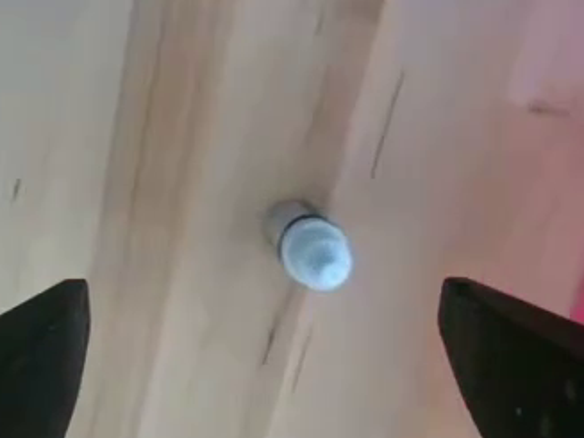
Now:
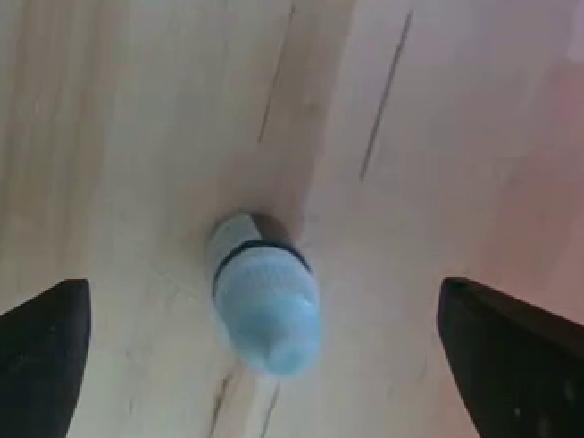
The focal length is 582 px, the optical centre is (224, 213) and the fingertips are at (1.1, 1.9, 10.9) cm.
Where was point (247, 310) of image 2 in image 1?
[305, 251]
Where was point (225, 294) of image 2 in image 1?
[289, 245]
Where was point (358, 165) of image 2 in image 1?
[368, 173]
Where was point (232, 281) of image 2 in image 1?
[294, 237]
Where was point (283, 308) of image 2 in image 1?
[328, 249]
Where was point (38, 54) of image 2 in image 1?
[162, 96]
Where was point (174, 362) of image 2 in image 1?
[242, 302]
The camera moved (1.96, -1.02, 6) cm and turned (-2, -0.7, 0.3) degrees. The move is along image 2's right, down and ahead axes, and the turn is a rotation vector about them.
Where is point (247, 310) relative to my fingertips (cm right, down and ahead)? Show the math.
In image 1: (305, 251)
Lens distortion: small
Without the rotation = (305, 251) rotated by (2, 0.7, -0.3) degrees = (312, 230)
Shift in y = 230 - 310 = -80 px
Pixels from centre = 230 - 213 = 17 px
Depth = (focal length · move down - pixels from centre · move ahead) / shift = (582 · (-1.02) - 17 · 6) / (-80) = (-593.64 - 102) / (-80) = -695.64 / (-80) = 8.7 cm
Right of the camera = (x - centre x) · depth / focal length = (247 - 224) · 8.7 / 582 = 0.3 cm
Down from the camera = (y - centre y) · depth / focal length = (310 - 213) · 8.7 / 582 = 1.4 cm
Offset = (right, down, depth) - fingertips = (0.3, 1.4, 8.7) - (1.1, 1.9, 10.9) = (-0.8, -0.5, -2.2) cm
Between the fingers? maybe
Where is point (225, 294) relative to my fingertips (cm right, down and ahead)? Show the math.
In image 1: (289, 245)
Lens distortion: small
Without the rotation = (289, 245) rotated by (2, 0.7, -0.3) degrees = (296, 224)
Shift in x = 296 - 225 = 71 px
Pixels from centre = 296 - 224 = 72 px
Depth = (focal length · move right - pixels from centre · move ahead) / shift = (582 · 1.96 - 72 · 6) / 71 = (1140.72 - 432) / 71 = 708.72 / 71 = 10.0 cm
Right of the camera = (x - centre x) · depth / focal length = (225 - 224) · 10.0 / 582 = 0.0 cm
Down from the camera = (y - centre y) · depth / focal length = (294 - 213) · 10.0 / 582 = 1.4 cm
Offset = (right, down, depth) - fingertips = (0.0, 1.4, 10.0) - (1.1, 1.9, 10.9) = (-1.1, -0.5, -0.9) cm
Between the fingers? yes
